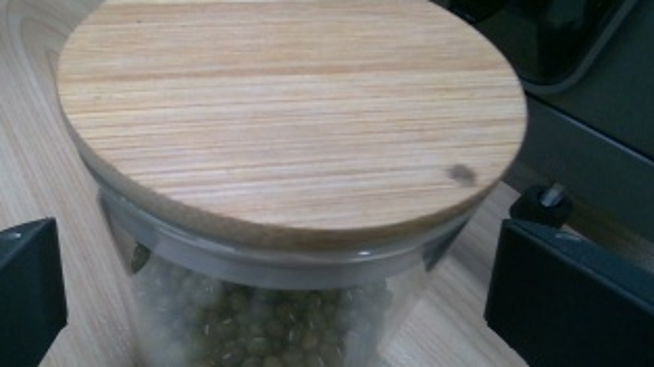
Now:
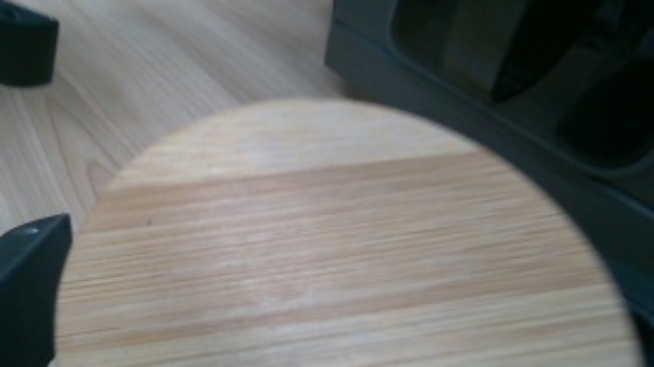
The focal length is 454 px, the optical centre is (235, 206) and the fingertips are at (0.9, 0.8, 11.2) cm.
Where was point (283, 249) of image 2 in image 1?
[249, 39]
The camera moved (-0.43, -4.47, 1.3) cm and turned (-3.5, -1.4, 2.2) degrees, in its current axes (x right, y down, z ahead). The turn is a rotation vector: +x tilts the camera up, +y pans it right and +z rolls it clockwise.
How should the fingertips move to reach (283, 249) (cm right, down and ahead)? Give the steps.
Match in image 1: (249, 39)
Lens distortion: small
Corrected for the turn = (249, 39) rotated by (3.5, 1.4, -2.2) degrees = (253, 6)
Disparity in y = 6 − 249 = -243 px
Pixels from centre = 6 − 206 = -200 px
Depth = (focal length × move down − pixels from centre × move ahead) ÷ disparity = (454 × (-4.47) − (-200) × 1.3) ÷ (-243) = (-2029.38 − (-260)) ÷ (-243) = -1769.38 ÷ (-243) = 7.3 cm
Right of the camera = (x − centre x) × depth ÷ focal length = (283 − 235) × 7.3 ÷ 454 = 0.8 cm
Down from the camera = (y − centre y) × depth ÷ focal length = (249 − 206) × 7.3 ÷ 454 = 0.7 cm
Offset = (right, down, depth) − fingertips = (0.8, 0.7, 7.3) − (0.9, 0.8, 11.2) = (-0.1, -0.1, -3.9) cm
Between the fingers? maybe
